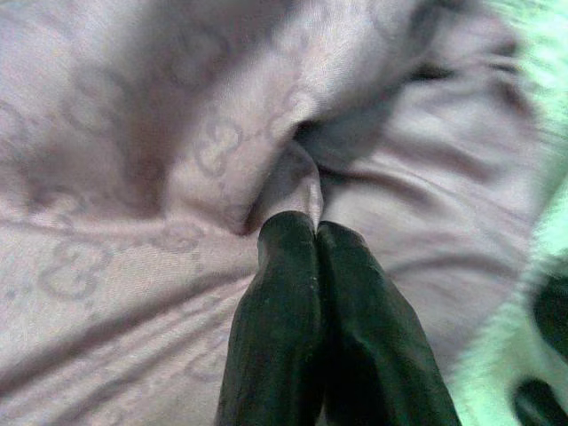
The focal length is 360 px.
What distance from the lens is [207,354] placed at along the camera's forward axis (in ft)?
0.315

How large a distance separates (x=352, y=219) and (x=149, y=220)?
0.062 metres

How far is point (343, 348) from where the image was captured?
2.37 inches

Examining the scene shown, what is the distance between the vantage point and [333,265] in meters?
0.071

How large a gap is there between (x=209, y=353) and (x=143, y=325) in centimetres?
1.9

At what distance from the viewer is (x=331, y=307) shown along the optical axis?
0.065m

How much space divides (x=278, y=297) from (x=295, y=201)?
0.160ft

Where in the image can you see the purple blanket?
[293, 177]

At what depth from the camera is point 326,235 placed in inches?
3.26

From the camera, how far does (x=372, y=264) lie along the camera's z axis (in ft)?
0.235

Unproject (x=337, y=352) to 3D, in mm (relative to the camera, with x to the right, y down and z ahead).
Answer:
(9, 24, 61)

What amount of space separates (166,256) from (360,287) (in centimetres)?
6.1

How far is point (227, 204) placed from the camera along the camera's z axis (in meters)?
0.102

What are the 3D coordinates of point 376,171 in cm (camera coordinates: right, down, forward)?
(2.9, -1.3, 11.8)

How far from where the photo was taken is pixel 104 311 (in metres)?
0.095
